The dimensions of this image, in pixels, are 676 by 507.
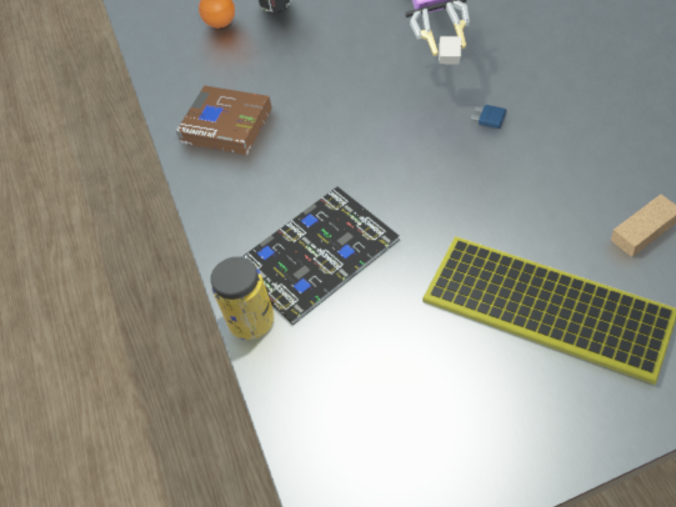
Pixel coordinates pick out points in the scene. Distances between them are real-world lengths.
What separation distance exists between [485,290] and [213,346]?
48.11 inches

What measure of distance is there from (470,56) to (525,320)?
0.61m

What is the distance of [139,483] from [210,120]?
103.9 centimetres

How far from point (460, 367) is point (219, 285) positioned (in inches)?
14.35

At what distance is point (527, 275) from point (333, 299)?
0.995 ft

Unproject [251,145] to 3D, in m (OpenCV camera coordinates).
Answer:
(-0.156, -0.196, 1.482)

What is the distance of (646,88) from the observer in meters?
1.46

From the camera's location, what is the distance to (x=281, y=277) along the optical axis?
4.220 feet

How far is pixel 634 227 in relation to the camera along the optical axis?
1240mm

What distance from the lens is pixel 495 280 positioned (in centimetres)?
122.9

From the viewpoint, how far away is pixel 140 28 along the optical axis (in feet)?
5.67

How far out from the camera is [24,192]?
272.4cm

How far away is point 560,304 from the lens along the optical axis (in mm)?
1190

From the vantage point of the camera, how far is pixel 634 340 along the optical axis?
1142 millimetres

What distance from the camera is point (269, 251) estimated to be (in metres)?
1.32

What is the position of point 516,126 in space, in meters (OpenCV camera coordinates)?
(0.321, -0.228, 1.437)

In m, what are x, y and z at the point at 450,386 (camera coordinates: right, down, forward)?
(0.161, 0.190, 1.152)

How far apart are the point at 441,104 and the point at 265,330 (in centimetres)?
56.0
